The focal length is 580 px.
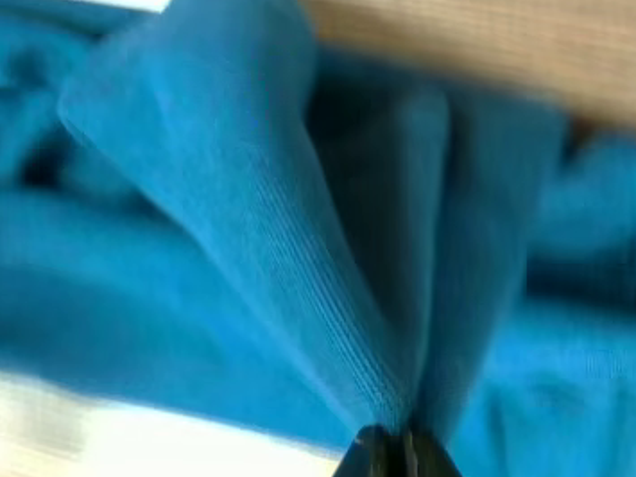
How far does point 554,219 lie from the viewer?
211mm

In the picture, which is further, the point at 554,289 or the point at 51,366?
the point at 51,366

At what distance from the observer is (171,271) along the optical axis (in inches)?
10.77

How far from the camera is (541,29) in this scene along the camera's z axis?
215 millimetres

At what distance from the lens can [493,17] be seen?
22.0cm

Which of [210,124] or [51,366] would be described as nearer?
[210,124]

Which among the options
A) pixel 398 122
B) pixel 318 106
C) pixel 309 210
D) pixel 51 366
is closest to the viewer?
pixel 309 210

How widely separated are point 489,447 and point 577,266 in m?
0.102

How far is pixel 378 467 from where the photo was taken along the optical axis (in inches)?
2.95

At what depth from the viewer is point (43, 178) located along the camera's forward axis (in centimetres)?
30.4

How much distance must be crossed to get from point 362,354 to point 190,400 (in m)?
0.225

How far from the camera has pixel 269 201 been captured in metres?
0.131

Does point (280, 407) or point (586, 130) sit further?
point (280, 407)

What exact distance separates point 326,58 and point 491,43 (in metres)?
0.068

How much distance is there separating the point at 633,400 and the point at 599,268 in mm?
60

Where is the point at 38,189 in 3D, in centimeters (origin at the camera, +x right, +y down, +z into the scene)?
(-13.2, -2.4, 30.0)

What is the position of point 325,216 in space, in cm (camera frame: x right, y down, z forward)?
(0.2, -0.5, 12.9)

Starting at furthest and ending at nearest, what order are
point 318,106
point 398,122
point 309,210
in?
point 318,106 > point 398,122 > point 309,210

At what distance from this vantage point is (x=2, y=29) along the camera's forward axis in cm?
27.3

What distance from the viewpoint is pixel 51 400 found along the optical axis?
365mm

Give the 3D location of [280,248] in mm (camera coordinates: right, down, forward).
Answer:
(-7, 2, 125)
